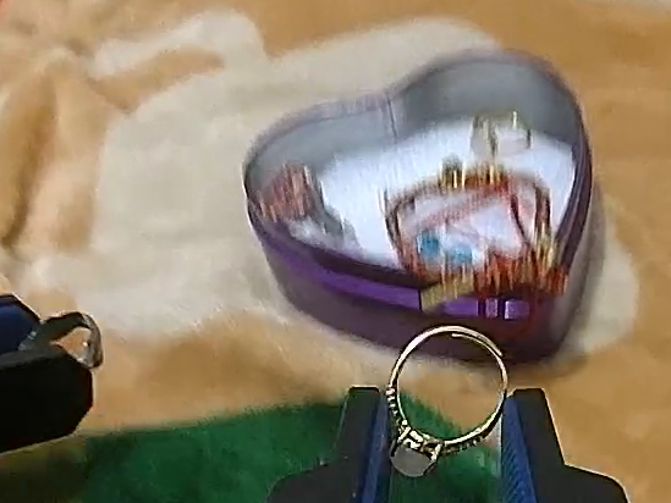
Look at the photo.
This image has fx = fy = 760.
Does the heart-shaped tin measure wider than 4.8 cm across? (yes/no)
yes
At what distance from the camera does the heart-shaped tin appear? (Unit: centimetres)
approximately 21.5 cm
